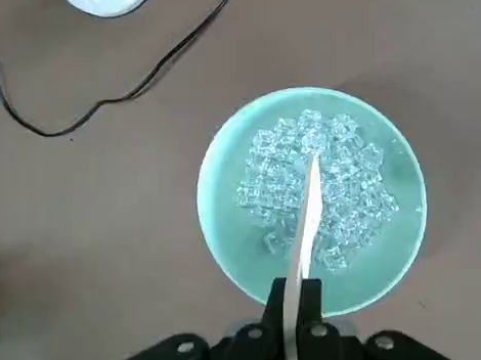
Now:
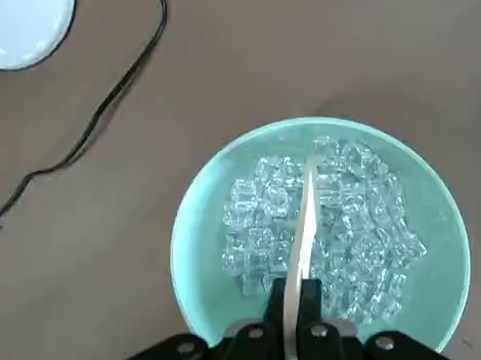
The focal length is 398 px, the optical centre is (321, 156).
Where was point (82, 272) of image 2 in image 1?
[126, 187]
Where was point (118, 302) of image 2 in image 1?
[149, 216]
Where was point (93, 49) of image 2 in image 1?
[167, 11]
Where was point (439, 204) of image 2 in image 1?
[411, 173]
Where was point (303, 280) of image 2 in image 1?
on the gripper
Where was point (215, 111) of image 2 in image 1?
[253, 77]
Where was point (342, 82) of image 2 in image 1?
[358, 70]
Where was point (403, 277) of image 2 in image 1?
[377, 233]
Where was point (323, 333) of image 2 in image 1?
on the gripper
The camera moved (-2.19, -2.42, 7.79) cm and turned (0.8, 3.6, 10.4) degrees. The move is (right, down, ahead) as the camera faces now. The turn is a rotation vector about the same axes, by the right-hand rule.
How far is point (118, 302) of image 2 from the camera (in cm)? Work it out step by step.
Same point in image 1: (149, 216)
Lens distortion: small
With the camera's turn undone = (149, 216) rotated by (-0.8, -3.6, -10.4) degrees = (133, 257)
Shift in y = 257 - 302 = -45 px
Pixels from centre = 257 - 156 = 101 px
Depth = (focal length · move down - pixels from centre · move ahead) / shift = (398 · (-2.42) - 101 · 7.79) / (-45) = (-963.16 - 786.79) / (-45) = -1749.95 / (-45) = 38.9 cm
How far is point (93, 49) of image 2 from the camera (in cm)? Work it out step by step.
Same point in image 1: (167, 11)
Lens distortion: small
With the camera's turn undone = (167, 11) rotated by (-0.8, -3.6, -10.4) degrees = (114, 46)
Shift in x = 114 - 93 = 21 px
Pixels from centre = 114 - 321 = -207 px
Depth = (focal length · move right - pixels from centre · move ahead) / shift = (398 · (-2.19) - (-207) · 7.79) / 21 = (-871.62 - (-1612.53)) / 21 = 740.91 / 21 = 35.3 cm
